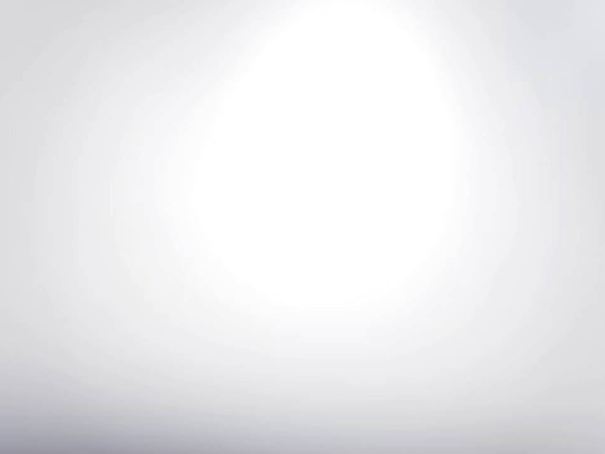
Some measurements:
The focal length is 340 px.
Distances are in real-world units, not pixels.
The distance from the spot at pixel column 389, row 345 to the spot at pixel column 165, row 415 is 1 centimeter.
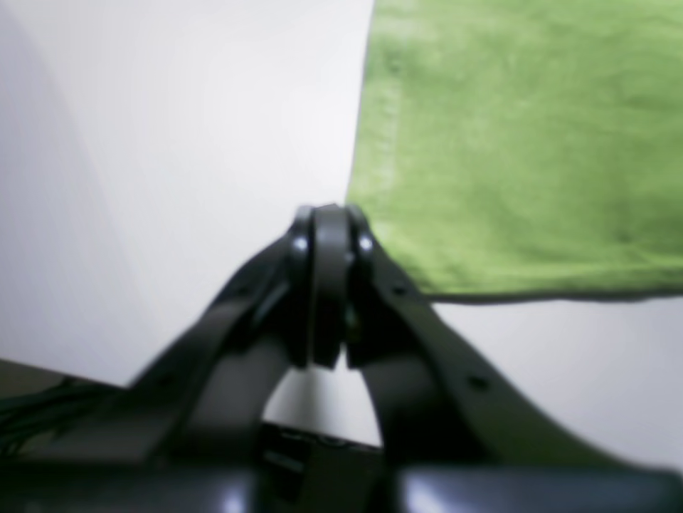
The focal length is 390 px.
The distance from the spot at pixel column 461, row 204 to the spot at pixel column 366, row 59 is 8 centimeters.
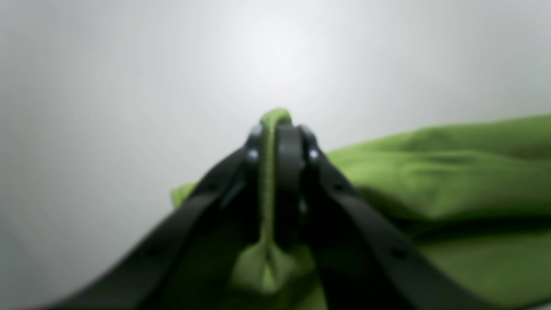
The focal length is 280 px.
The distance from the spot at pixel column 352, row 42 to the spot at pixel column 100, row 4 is 18 centimeters.
